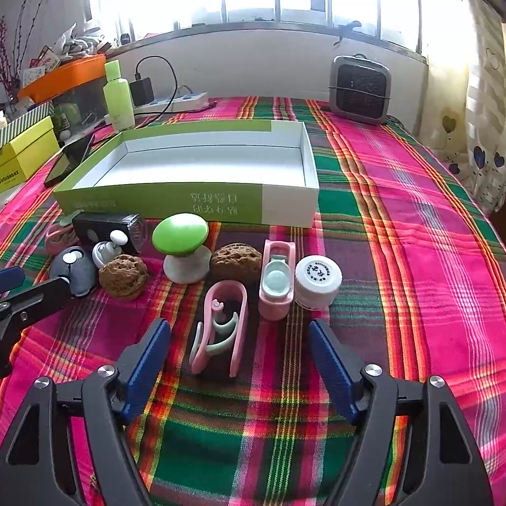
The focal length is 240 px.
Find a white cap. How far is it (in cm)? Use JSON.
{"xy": [317, 282], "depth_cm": 12.1}
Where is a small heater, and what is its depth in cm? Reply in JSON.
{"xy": [359, 90], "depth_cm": 31.0}
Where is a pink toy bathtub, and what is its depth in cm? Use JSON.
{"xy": [221, 327], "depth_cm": 11.4}
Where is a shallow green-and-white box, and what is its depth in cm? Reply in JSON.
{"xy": [161, 202], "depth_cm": 17.3}
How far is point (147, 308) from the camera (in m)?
0.137
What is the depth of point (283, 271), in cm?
12.3
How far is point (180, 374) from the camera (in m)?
0.111
